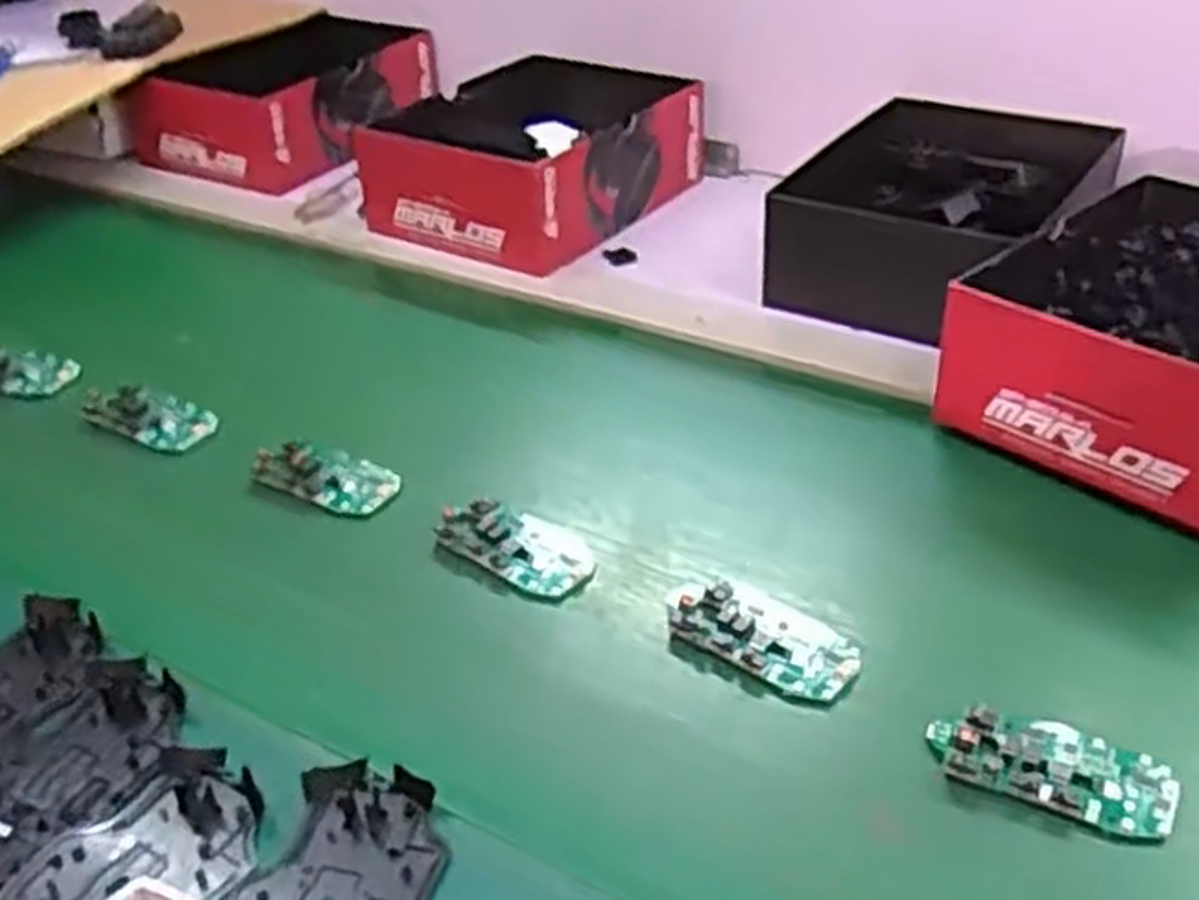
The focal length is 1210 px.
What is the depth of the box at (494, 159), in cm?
102.1
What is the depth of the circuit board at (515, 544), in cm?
65.8
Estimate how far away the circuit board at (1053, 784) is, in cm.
51.4
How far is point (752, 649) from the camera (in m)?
0.586
